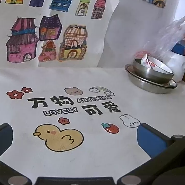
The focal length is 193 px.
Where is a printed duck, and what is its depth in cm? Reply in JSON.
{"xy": [60, 139], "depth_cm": 27.3}
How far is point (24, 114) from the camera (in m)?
0.31
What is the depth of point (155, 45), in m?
0.58
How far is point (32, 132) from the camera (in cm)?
27.3
